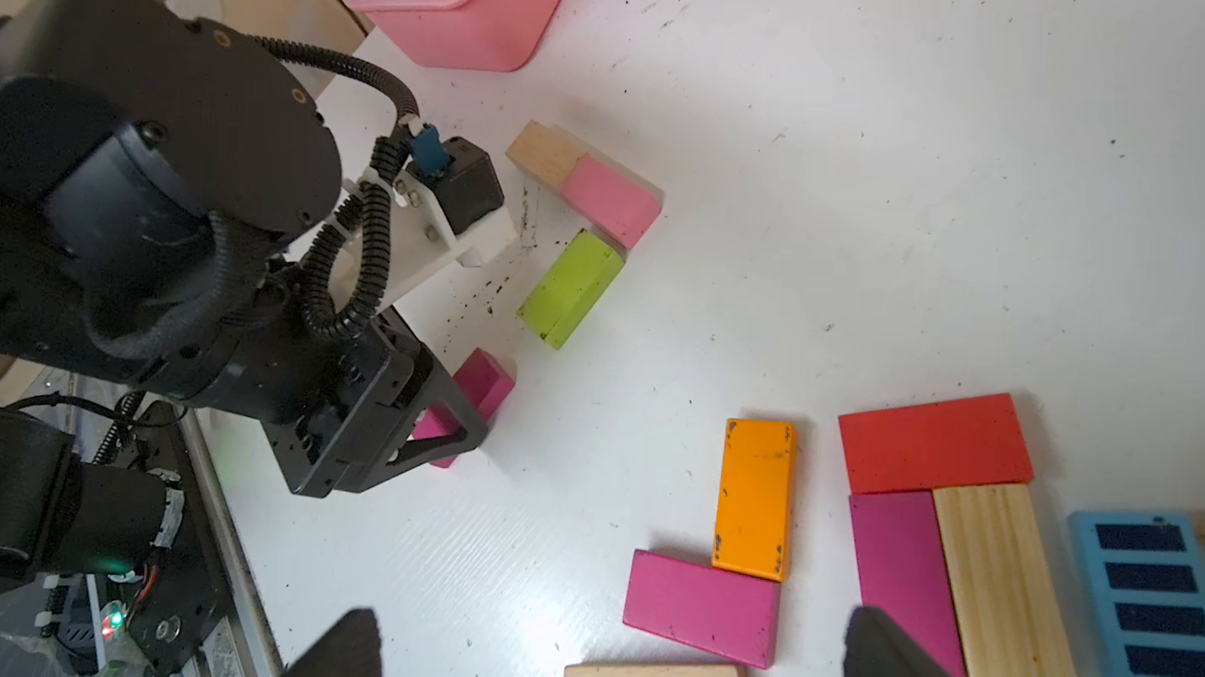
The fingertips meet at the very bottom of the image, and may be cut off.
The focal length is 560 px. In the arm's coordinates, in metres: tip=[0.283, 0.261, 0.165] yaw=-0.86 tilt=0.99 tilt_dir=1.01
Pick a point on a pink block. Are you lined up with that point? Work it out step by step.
Pink block: pixel (700, 605)
Spot straight below the gripper: (759, 637)
Offset right in the picture ≈ -0.021 m
Offset up in the picture ≈ 0.010 m
Picture right, in the arm's axes = (cos(yaw), sin(yaw)) = (cos(-0.86), sin(-0.86)) = (0.652, -0.758)
Picture up, in the arm's axes = (-sin(yaw), cos(yaw)) = (0.758, 0.652)
Move = offset right * picture right + offset up * picture up = -0.021 * (0.652, -0.758) + 0.010 * (0.758, 0.652) = (-0.006, 0.022) m
New position = tip + move = (0.283, 0.261) + (-0.006, 0.022) = (0.277, 0.283) m
Distance to move = sqrt((-0.006)^2 + 0.022^2) = 0.023 m
Lined up (within 0.02 m)? 0.023 >= 0.02, so no
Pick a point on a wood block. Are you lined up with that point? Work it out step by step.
Wood block: pixel (1008, 616)
Spot straight below the gripper: (759, 637)
Offset right in the picture ≈ 0.082 m
Offset up in the picture ≈ 0.007 m
Picture right, in the arm's axes = (cos(yaw), sin(yaw)) = (cos(-0.86), sin(-0.86)) = (0.652, -0.758)
Picture up, in the arm's axes = (-sin(yaw), cos(yaw)) = (0.758, 0.652)
Move = offset right * picture right + offset up * picture up = 0.082 * (0.652, -0.758) + 0.007 * (0.758, 0.652) = (0.059, -0.058) m
New position = tip + move = (0.283, 0.261) + (0.059, -0.058) = (0.342, 0.203) m
Distance to move = sqrt(0.059^2 + (-0.058)^2) = 0.083 m
Lined up (within 0.02 m)? 0.083 >= 0.02, so no
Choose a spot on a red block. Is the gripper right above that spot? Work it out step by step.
Red block: pixel (952, 445)
Spot straight below the gripper: (759, 637)
Offset right in the picture ≈ 0.078 m
Offset up in the picture ≈ 0.060 m
Picture right, in the arm's axes = (cos(yaw), sin(yaw)) = (cos(-0.86), sin(-0.86)) = (0.652, -0.758)
Picture up, in the arm's axes = (-sin(yaw), cos(yaw)) = (0.758, 0.652)
Move = offset right * picture right + offset up * picture up = 0.078 * (0.652, -0.758) + 0.060 * (0.758, 0.652) = (0.096, -0.020) m
New position = tip + move = (0.283, 0.261) + (0.096, -0.020) = (0.379, 0.241) m
Distance to move = sqrt(0.096^2 + (-0.020)^2) = 0.098 m
Lined up (within 0.02 m)? 0.098 >= 0.02, so no
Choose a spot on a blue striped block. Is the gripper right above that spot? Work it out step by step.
Blue striped block: pixel (1165, 654)
Spot straight below the gripper: (759, 637)
Offset right in the picture ≈ 0.119 m
Offset up in the picture ≈ -0.003 m
Picture right, in the arm's axes = (cos(yaw), sin(yaw)) = (cos(-0.86), sin(-0.86)) = (0.652, -0.758)
Picture up, in the arm's axes = (-sin(yaw), cos(yaw)) = (0.758, 0.652)
Move = offset right * picture right + offset up * picture up = 0.119 * (0.652, -0.758) + (-0.003) * (0.758, 0.652) = (0.075, -0.092) m
New position = tip + move = (0.283, 0.261) + (0.075, -0.092) = (0.358, 0.169) m
Distance to move = sqrt(0.075^2 + (-0.092)^2) = 0.119 m
Lined up (within 0.02 m)? 0.119 >= 0.02, so no
